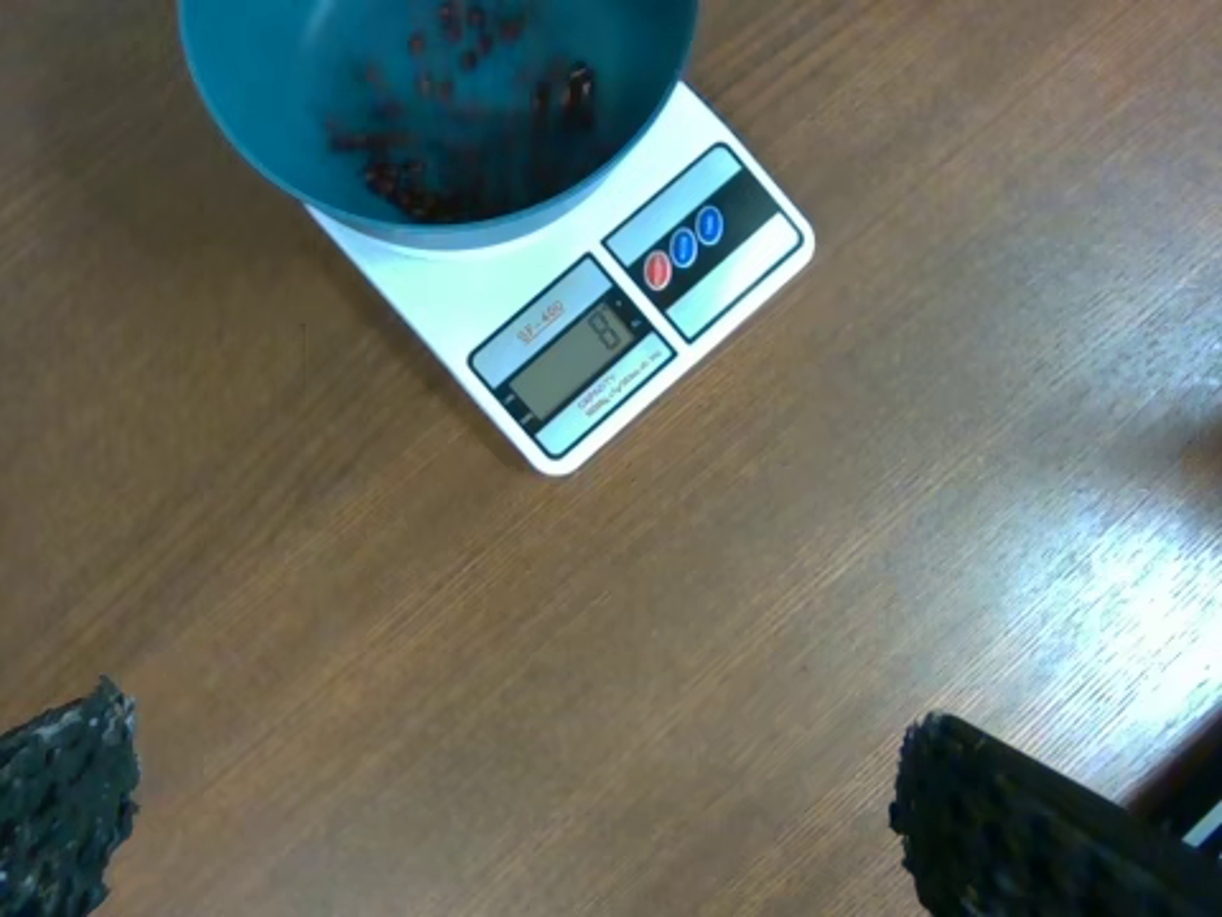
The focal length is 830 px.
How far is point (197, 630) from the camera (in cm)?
34.2
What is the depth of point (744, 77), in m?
0.368
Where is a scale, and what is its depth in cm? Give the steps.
Position in the image: (571, 317)
Edges: (433, 350), (709, 109)
Size in pixels = sqrt((709 - 433)^2 + (350 - 109)^2) = 366 px
Physical size ≈ 15.3 cm
Depth = focal length * physical size / size in pixels = 830 * 15.3 / 366 = 34.7 cm
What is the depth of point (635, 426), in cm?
35.0
